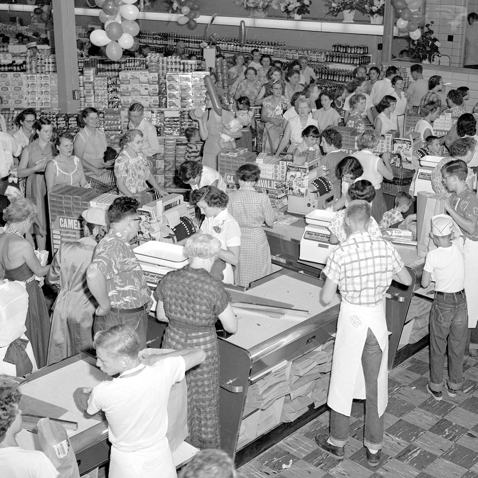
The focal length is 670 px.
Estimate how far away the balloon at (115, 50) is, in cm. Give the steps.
Edges: (114, 41), (114, 60)
Real size ~ 31.3 cm
Apparent size = 60 - 41 = 19 px
Distance = focal length * real size / apparent size = 670 * 31.3 / 19 = 1103.7 cm
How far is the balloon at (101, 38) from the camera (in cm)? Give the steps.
Edges: (94, 29), (104, 45)
Real size ~ 29.5 cm
Apparent size = sqrt((104 - 94)**2 + (45 - 29)**2) = 19 px
Distance = focal length * real size / apparent size = 670 * 29.5 / 19 = 1040.3 cm
